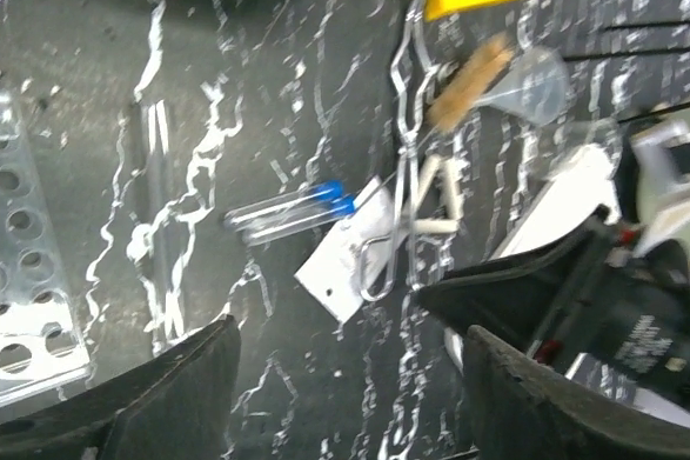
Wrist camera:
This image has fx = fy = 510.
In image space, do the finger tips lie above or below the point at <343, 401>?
Above.
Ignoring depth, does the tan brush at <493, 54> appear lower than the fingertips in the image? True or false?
False.
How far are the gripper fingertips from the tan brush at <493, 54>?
About 33.2 cm.
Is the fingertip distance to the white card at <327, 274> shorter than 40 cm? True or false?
True.
